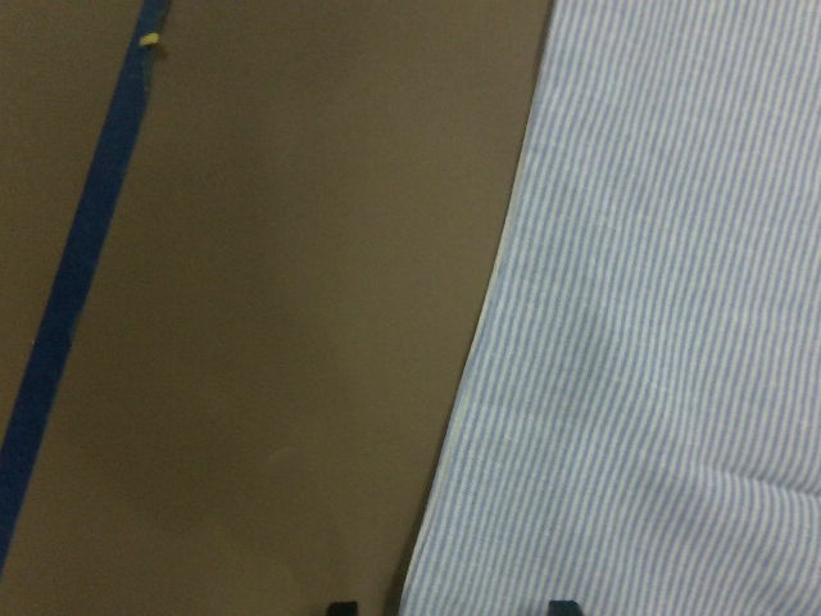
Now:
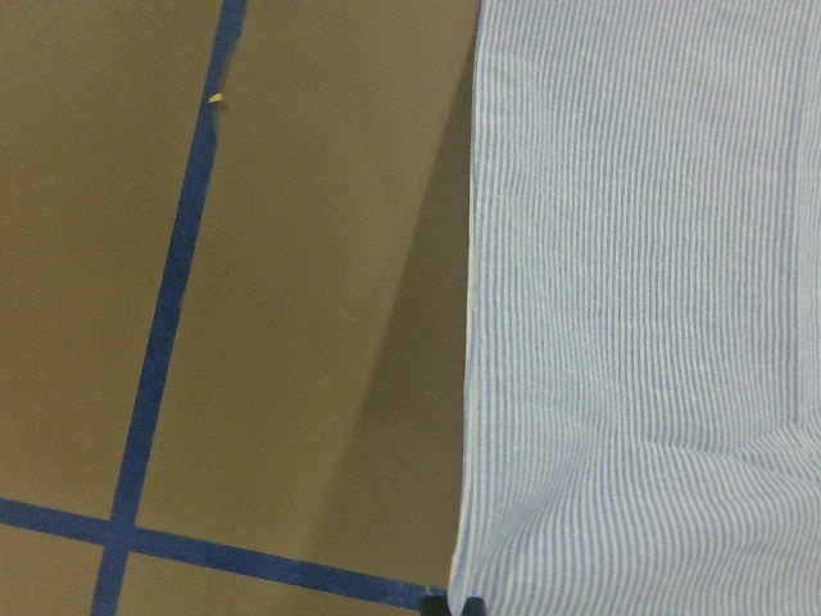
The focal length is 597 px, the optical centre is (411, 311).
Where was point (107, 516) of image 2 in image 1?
out of view
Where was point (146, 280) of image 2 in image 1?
[28, 293]
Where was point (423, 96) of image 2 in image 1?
[449, 56]
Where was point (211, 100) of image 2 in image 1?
[143, 42]
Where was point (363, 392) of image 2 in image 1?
[329, 481]
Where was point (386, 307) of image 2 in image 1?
[373, 357]
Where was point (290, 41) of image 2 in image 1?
out of view
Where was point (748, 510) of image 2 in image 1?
out of view
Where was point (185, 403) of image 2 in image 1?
[66, 478]
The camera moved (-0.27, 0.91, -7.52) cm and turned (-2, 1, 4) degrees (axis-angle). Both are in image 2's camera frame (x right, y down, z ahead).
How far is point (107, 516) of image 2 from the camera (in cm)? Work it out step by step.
In image 1: out of view, so can't triangulate
Estimated depth ≈ 23.0 cm
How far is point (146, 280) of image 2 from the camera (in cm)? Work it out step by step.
In image 1: (28, 293)
Lens distortion: small
Without the rotation = (28, 293) rotated by (2, -1, -4) degrees = (12, 299)
Disparity in x = 12 − 146 = -134 px
Pixels from centre = 12 − 411 = -399 px
Depth = (focal length × move right − pixels from centre × move ahead) / disparity = (597 × (-0.27) − (-399) × (-7.52)) / (-134) = (-161.19 − 3000.48) / (-134) = -3161.67 / (-134) = 23.6 cm
